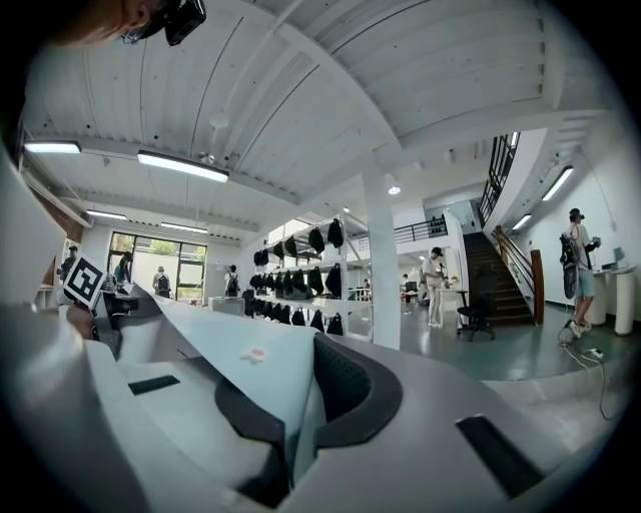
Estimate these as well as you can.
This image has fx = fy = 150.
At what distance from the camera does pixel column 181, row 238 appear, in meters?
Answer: 3.88 m.
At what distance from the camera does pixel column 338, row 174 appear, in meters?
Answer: 2.05 m.
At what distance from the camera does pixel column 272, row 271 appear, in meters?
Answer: 2.13 m.
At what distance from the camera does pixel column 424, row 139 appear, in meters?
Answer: 1.20 m.
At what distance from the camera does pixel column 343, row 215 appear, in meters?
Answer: 1.33 m.
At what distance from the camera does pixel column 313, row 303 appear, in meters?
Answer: 1.62 m.
